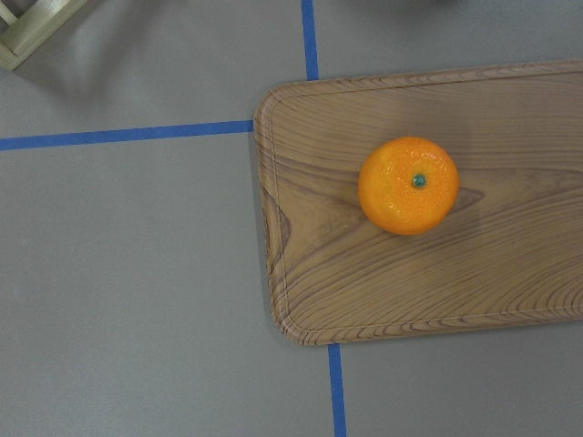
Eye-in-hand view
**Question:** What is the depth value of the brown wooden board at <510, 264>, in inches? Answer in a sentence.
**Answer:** Looking through the camera, the brown wooden board at <510, 264> is about 13.9 inches away.

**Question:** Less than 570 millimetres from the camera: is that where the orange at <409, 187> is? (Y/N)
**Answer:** Y.

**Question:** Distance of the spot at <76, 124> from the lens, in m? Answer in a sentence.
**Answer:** Looking through the camera, the spot at <76, 124> is about 0.363 metres away.

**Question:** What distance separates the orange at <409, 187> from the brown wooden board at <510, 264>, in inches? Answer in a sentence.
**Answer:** The segment joining the orange at <409, 187> and the brown wooden board at <510, 264> has a length of 5.1 inches.

